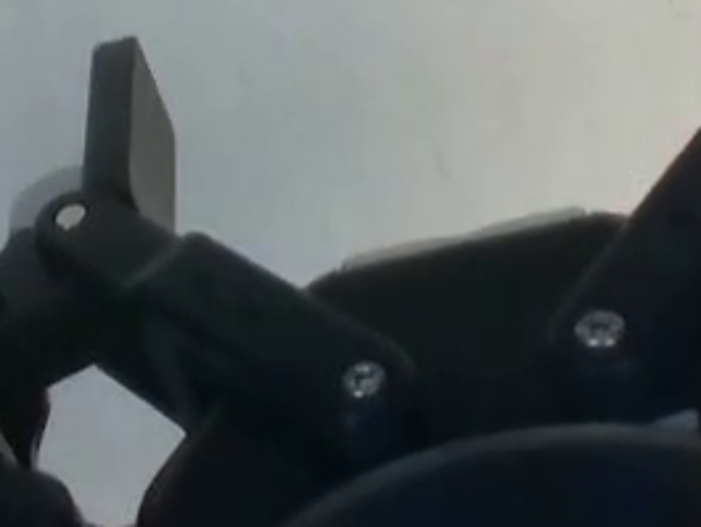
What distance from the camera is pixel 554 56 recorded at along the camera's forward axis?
40.8cm

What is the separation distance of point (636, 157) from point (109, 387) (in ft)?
0.54

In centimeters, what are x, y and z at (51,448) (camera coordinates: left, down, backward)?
(9.1, 5.6, -48.4)

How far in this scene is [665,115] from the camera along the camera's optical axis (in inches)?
16.53

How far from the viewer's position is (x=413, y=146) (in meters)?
0.42

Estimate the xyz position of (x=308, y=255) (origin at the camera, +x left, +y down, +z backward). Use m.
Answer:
(0.012, -0.002, -0.443)

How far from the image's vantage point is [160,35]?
0.40 m

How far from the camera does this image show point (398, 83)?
1.348 feet

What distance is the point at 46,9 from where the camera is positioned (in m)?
0.39

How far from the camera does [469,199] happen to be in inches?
17.06

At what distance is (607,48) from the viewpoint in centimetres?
40.7

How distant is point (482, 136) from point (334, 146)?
39mm

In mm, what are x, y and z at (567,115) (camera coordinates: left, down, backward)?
(-56, -38, -419)

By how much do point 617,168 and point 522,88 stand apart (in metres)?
0.04

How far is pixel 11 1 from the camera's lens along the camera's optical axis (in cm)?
39.2
